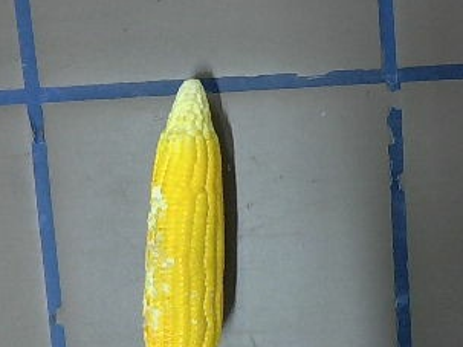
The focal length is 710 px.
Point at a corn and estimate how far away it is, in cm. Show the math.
Location: (184, 243)
Opposite edges: (149, 223), (224, 224)
Apparent span = √((224 − 149)² + (224 − 223)²) = 75 px
Real span ≈ 4.7 cm
Depth = focal length × real span / apparent span = 710 × 4.7 / 75 = 44.5 cm
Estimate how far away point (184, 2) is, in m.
0.466
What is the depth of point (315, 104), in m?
0.475
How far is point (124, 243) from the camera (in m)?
0.487
